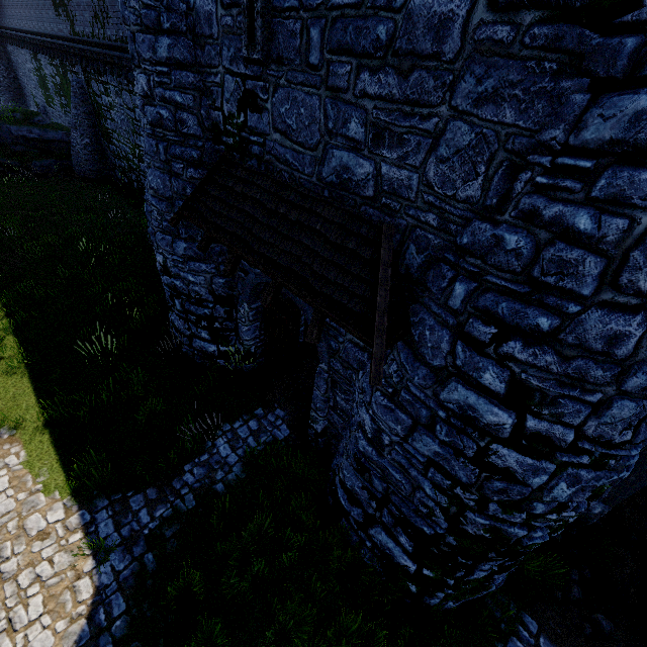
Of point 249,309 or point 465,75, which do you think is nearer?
point 465,75

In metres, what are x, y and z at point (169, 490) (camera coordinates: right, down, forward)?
(-3.59, 3.89, 7.53)

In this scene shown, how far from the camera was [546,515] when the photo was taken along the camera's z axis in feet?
14.5

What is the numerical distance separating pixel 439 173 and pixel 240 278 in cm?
604

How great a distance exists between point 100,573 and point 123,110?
69.2ft

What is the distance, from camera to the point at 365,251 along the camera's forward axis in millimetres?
4691

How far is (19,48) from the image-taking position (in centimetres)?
2866

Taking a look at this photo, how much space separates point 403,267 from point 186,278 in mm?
6601

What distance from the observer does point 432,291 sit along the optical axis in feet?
14.5

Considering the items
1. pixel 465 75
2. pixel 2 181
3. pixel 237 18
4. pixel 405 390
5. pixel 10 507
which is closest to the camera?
pixel 465 75

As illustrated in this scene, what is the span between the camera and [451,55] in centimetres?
339

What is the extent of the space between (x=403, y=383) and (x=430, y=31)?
14.1 feet

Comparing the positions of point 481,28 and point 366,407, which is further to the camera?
point 366,407

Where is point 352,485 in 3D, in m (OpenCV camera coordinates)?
(0.61, 3.45, 6.88)

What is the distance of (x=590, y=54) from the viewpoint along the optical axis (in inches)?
106

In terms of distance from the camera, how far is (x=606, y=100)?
2.67 metres

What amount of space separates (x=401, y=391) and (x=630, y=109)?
3.83 metres

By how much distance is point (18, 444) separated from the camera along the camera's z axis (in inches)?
304

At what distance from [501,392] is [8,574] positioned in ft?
29.3

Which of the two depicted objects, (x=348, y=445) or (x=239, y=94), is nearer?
(x=239, y=94)

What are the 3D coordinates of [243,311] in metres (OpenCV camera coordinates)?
(-2.23, -0.32, 8.97)

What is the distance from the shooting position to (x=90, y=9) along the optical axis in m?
14.8

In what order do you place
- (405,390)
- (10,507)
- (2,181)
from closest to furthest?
(405,390) < (10,507) < (2,181)
